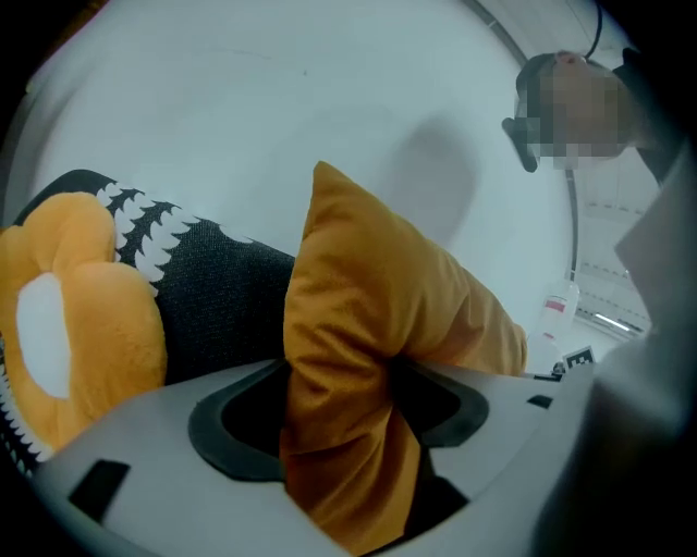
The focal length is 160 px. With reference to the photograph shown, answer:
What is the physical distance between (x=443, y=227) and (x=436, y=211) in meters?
0.035

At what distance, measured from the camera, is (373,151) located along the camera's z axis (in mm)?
191

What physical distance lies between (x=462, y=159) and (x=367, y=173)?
208 millimetres

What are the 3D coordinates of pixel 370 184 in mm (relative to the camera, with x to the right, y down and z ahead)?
(35, -131, 206)

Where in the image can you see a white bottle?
(555, 317)

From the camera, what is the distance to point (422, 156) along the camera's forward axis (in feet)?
0.689

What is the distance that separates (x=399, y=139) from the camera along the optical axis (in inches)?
7.62

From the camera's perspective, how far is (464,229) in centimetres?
27.6

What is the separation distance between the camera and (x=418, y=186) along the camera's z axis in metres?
0.224

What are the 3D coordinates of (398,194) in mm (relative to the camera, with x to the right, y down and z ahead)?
(77, -126, 220)

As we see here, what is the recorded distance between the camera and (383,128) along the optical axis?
183 mm

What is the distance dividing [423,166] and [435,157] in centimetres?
3.6

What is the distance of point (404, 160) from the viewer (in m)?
0.206

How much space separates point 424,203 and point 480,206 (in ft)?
0.549

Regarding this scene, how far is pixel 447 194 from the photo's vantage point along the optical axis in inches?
9.54
